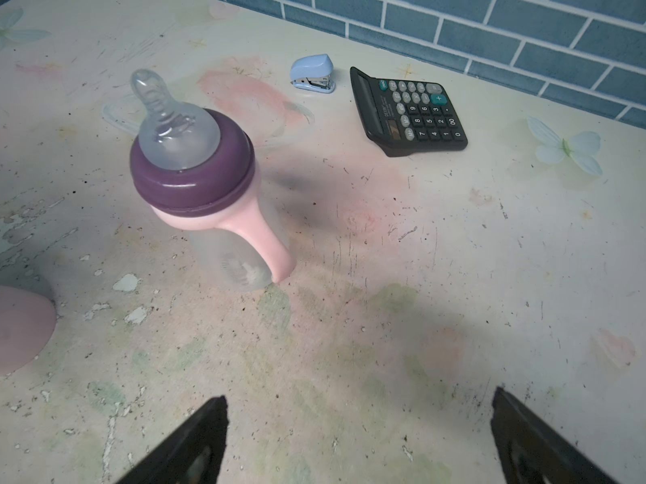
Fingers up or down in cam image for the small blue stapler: up
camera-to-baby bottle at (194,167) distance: 15 cm
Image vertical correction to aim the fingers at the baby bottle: up
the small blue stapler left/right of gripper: left
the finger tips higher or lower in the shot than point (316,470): higher
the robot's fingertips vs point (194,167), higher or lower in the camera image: lower
